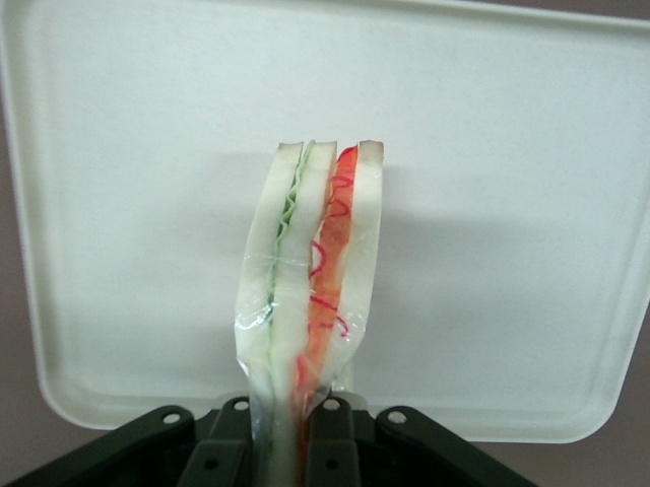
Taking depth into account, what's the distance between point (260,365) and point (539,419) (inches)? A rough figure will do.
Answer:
approx. 10 in
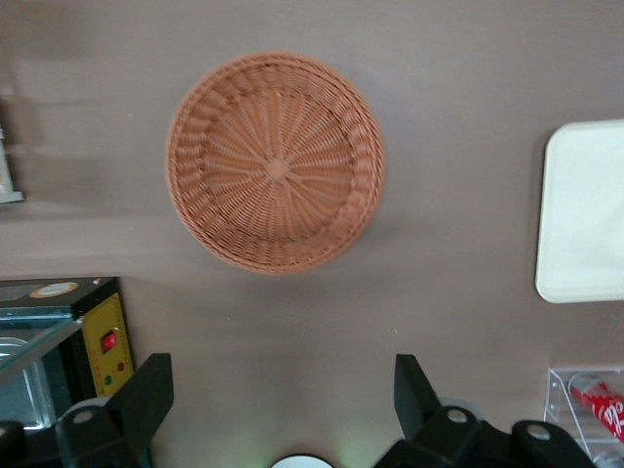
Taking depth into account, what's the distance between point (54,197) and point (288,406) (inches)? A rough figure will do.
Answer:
approx. 20 in
